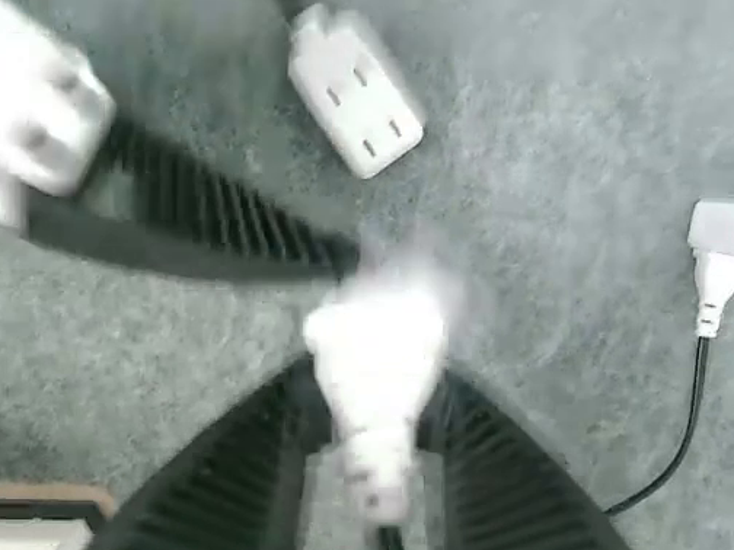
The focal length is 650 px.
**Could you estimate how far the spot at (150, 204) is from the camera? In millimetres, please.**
That's 115 mm.

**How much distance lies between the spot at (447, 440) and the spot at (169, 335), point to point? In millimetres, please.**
My estimate is 182 mm.

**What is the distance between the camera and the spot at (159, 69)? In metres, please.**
About 0.244 m from the camera.

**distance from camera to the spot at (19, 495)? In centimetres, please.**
Its depth is about 26.8 cm.

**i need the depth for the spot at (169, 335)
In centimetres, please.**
26.4 cm or so.

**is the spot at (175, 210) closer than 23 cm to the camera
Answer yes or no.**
yes

